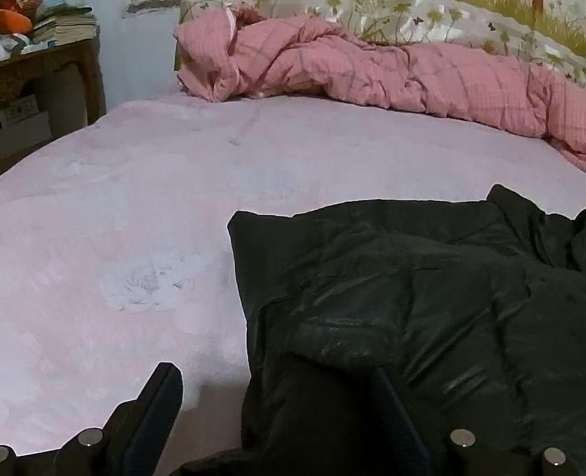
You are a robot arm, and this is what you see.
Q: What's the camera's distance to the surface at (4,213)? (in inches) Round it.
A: 11 in or so.
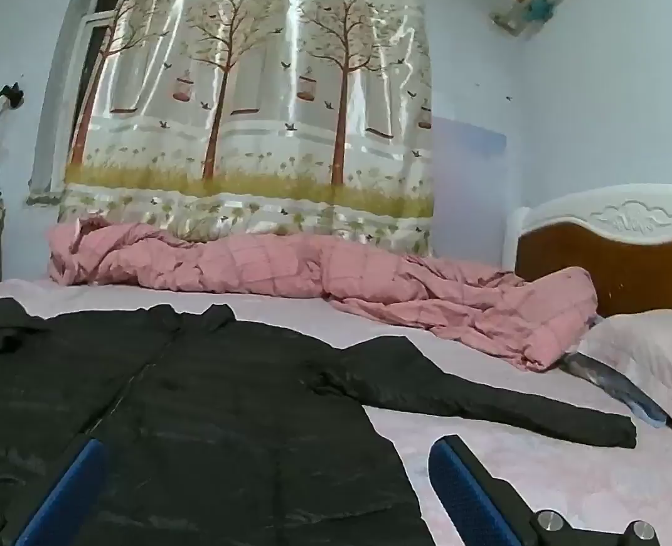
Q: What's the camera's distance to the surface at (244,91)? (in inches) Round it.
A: 55 in or so.
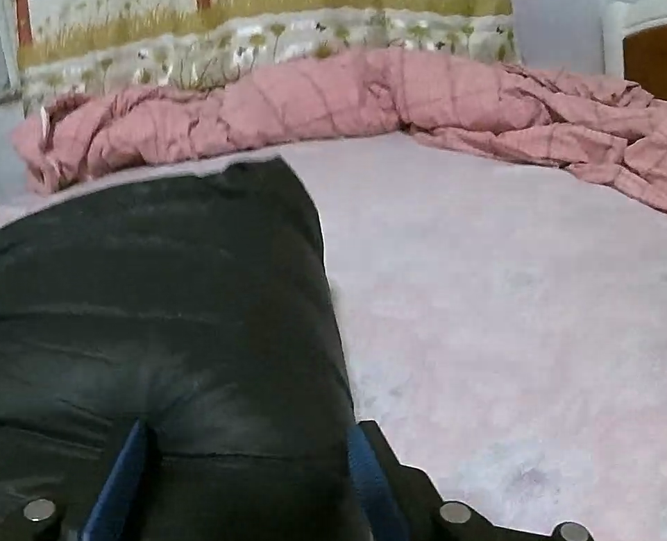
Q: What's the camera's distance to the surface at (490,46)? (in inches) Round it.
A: 43 in or so.
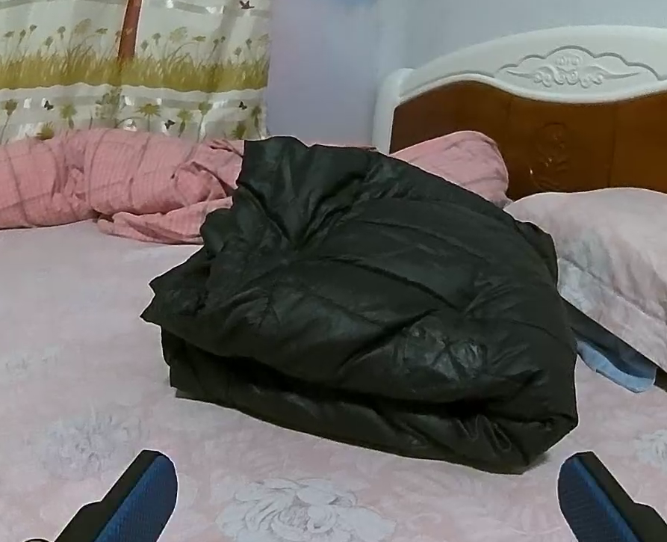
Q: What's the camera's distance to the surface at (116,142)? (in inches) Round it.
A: 35 in or so.
